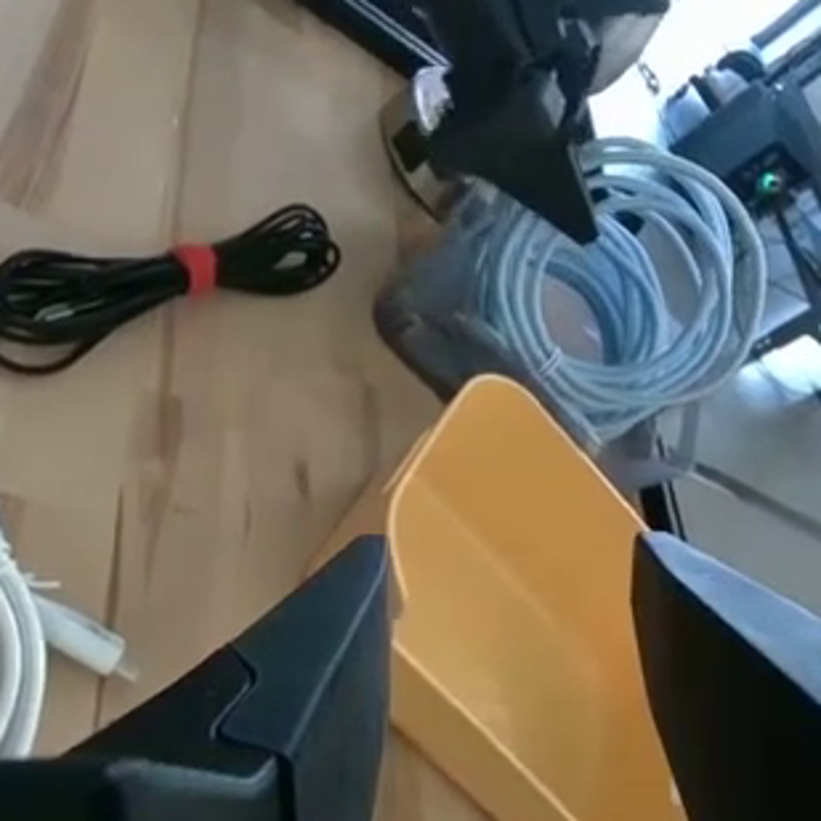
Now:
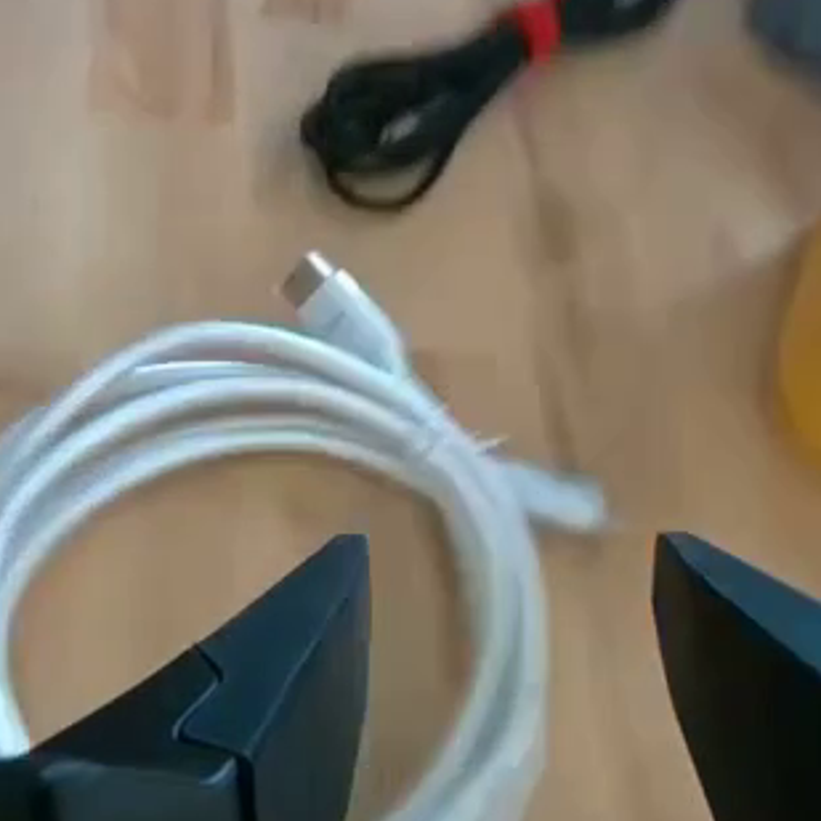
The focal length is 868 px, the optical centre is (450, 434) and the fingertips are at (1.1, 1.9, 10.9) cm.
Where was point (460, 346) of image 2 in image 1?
[49, 500]
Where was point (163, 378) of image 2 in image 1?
out of view
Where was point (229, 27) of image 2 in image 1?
out of view
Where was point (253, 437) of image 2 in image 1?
out of view
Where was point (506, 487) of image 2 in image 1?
[38, 621]
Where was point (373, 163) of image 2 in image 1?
[23, 334]
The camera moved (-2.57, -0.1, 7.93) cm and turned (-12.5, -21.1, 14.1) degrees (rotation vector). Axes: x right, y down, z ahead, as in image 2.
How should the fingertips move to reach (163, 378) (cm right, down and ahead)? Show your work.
Same point in image 1: out of view, so can't triangulate
Estimated depth ≈ 20.7 cm
Right of the camera = (x − centre x) × depth / focal length = (163 − 450) × 20.7 / 868 = -6.8 cm
Down from the camera = (y − centre y) × depth / focal length = (378 − 434) × 20.7 / 868 = -1.3 cm
Offset = (right, down, depth) − fingertips = (-6.8, -1.3, 20.7) − (1.1, 1.9, 10.9) = (-7.9, -3.2, 9.8) cm
If I closed now, would that point be between the fingertips? no
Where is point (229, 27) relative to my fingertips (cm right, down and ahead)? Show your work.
Same point in image 1: out of view, so can't triangulate
Estimated depth ≈ 28.4 cm
Right of the camera = (x − centre x) × depth / focal length = (229 − 450) × 28.4 / 868 = -7.2 cm
Down from the camera = (y − centre y) × depth / focal length = (27 − 434) × 28.4 / 868 = -13.3 cm
Offset = (right, down, depth) − fingertips = (-7.2, -13.3, 28.4) − (1.1, 1.9, 10.9) = (-8.3, -15.2, 17.5) cm
If I closed now, would that point be between the fingertips? no
